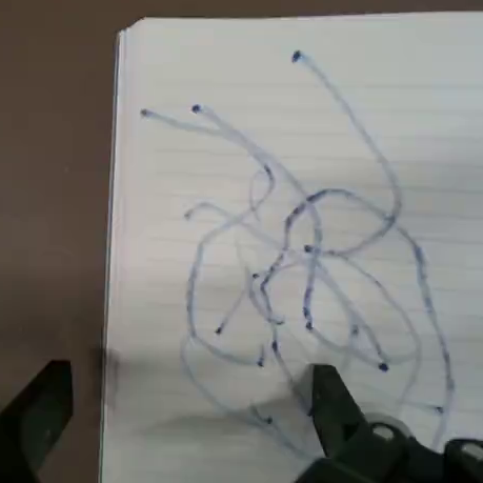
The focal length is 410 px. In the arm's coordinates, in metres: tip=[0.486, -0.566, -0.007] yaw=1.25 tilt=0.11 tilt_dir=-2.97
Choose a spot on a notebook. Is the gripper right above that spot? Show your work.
Notebook: pixel (326, 178)
Where the gripper would land: (194, 368)
Offset right in the picture ~ 0.048 m
Offset up in the picture ~ 0.070 m
Picture right, in the arm's axes = (cos(yaw), sin(yaw)) = (cos(1.25), sin(1.25)) = (0.315, 0.949)
Picture up, in the arm's axes = (-sin(yaw), cos(yaw)) = (-0.949, 0.315)
Move = offset right * picture right + offset up * picture up = 0.048 * (0.315, 0.949) + 0.070 * (-0.949, 0.315) = (-0.051, 0.068) m
New position = tip + move = (0.486, -0.566) + (-0.051, 0.068) = (0.435, -0.498) m
Distance to move = sqrt((-0.051)**2 + 0.068**2) = 0.085 m
Lined up (within 0.02 m)? 0.085 >= 0.02, so no
